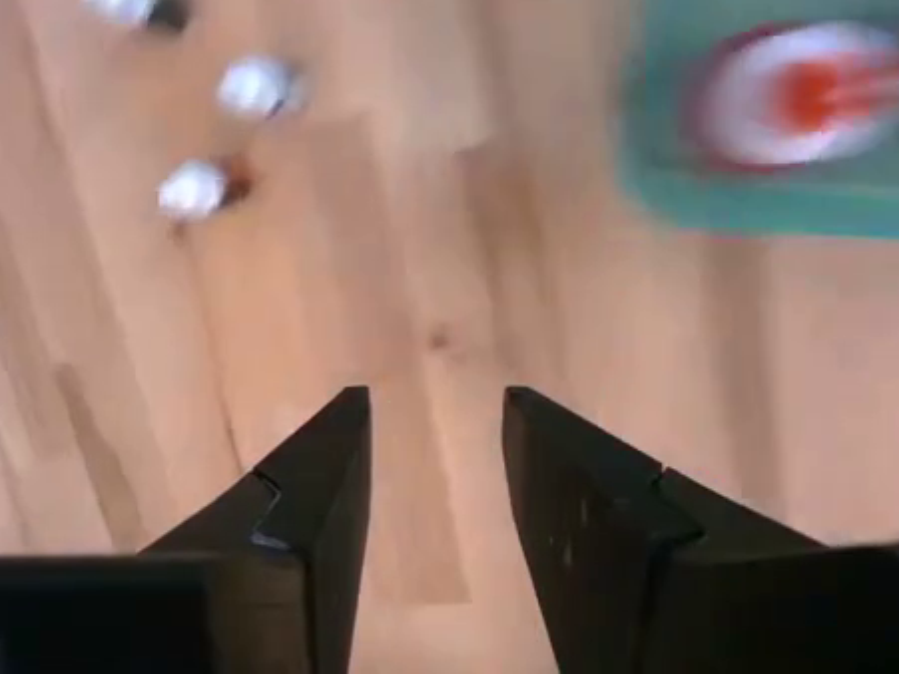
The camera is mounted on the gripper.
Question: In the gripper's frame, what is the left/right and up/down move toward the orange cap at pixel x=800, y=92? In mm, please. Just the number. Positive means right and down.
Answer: [70, -52]

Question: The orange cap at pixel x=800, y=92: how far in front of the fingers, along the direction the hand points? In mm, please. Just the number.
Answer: 38

